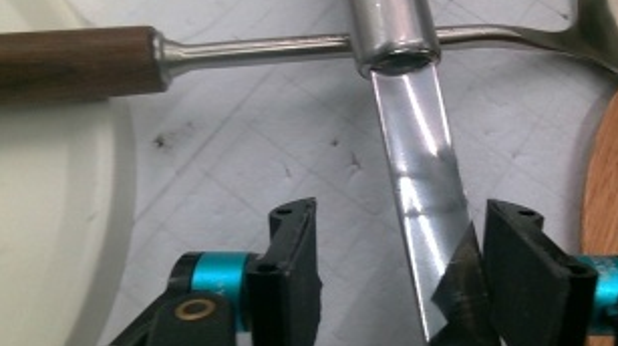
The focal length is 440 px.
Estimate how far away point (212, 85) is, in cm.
13.8
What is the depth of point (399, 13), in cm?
11.0
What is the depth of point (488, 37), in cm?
13.0
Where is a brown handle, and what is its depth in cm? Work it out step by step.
Location: (55, 67)
Edges: (45, 32), (49, 100)
Span in the image = sqrt((49 - 45)^2 + (100 - 32)^2) = 68 px
Real span: about 1.7 cm
Depth = focal length * real span / span in the image = 440 * 1.7 / 68 = 11.0 cm
